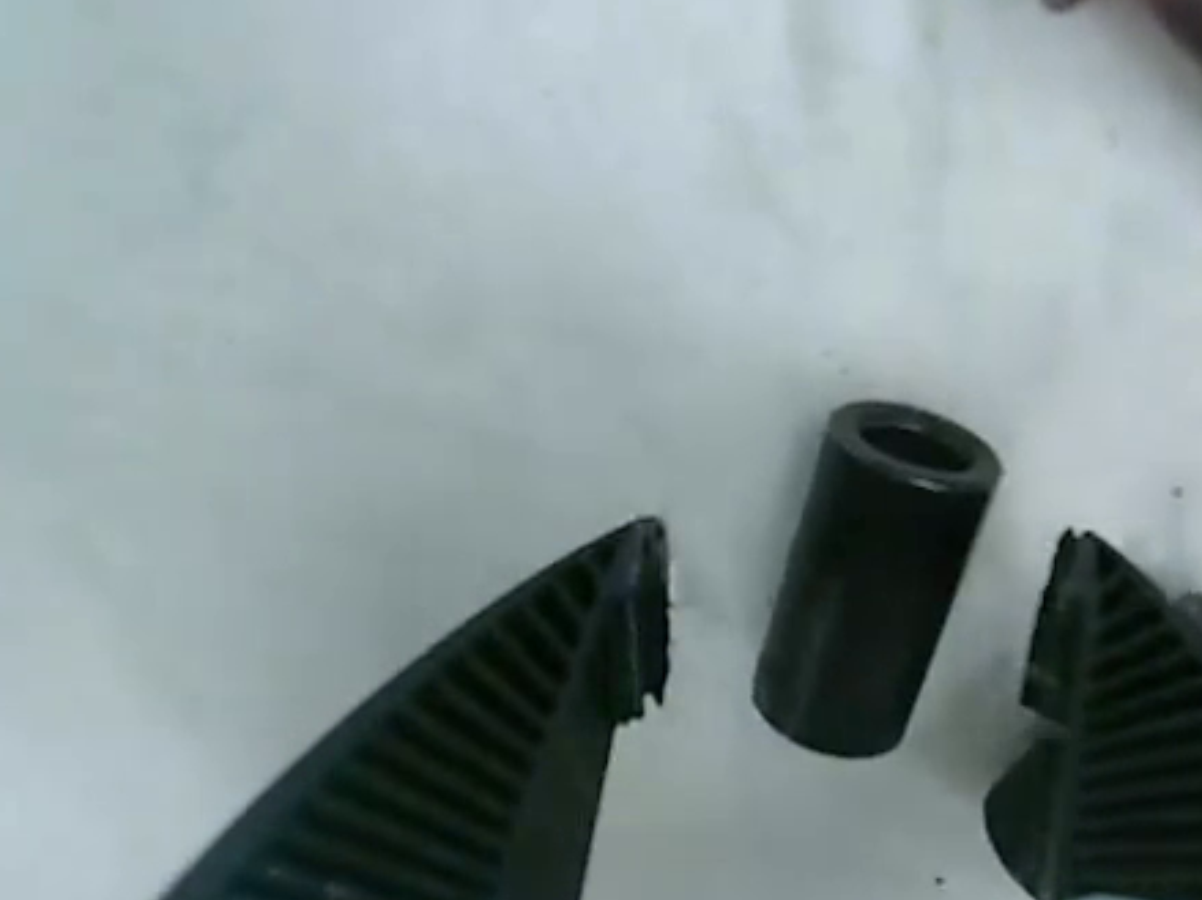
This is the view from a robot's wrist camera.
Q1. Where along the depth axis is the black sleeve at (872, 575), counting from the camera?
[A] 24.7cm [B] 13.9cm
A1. [B]

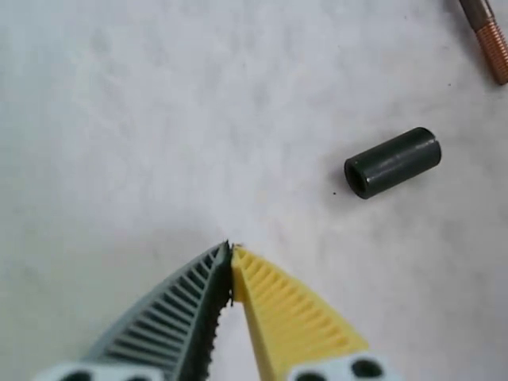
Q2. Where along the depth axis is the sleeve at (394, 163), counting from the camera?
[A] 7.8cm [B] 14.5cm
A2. [B]

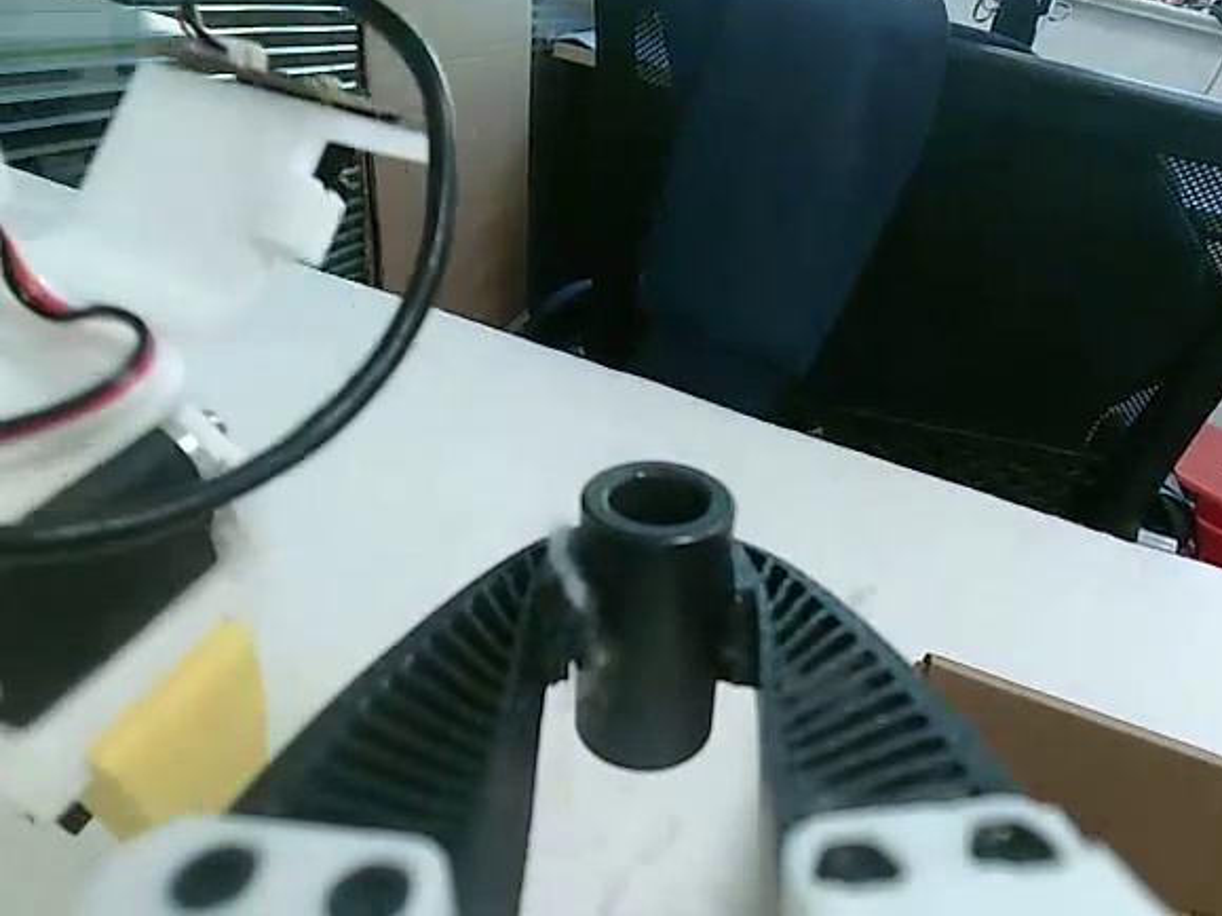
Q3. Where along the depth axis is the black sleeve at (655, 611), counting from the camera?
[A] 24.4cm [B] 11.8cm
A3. [B]

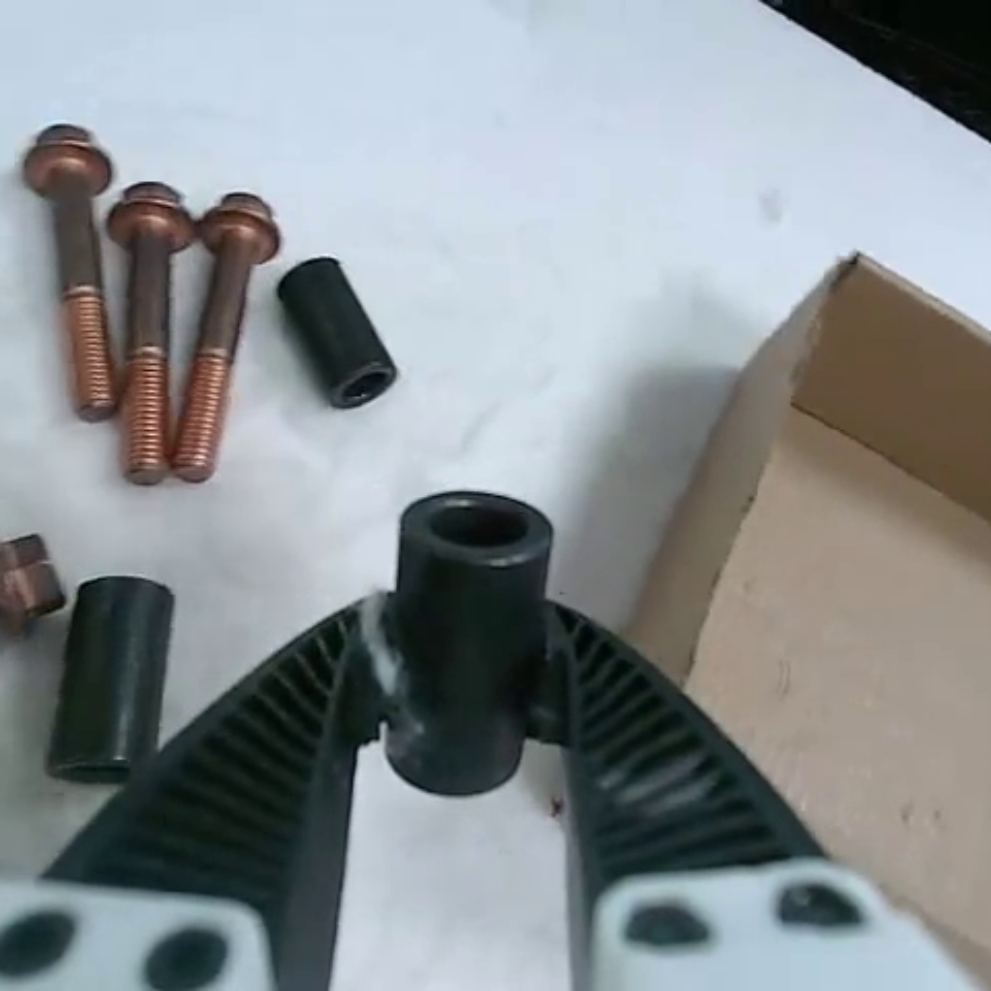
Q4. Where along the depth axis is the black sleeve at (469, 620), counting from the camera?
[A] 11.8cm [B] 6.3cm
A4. [A]

